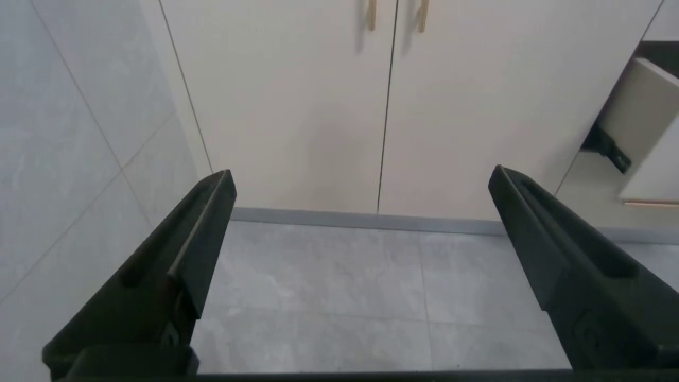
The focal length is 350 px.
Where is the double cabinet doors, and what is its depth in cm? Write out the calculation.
Location: (318, 106)
Endpoints: (195, 109), (599, 109)
Apparent size = 599 - 195 = 404 px
Actual size ≈ 79.5 cm
Depth = focal length * actual size / apparent size = 350 * 79.5 / 404 = 68.9 cm
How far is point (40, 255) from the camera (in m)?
0.405
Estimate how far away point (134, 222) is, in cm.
57.9
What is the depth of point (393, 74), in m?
0.635
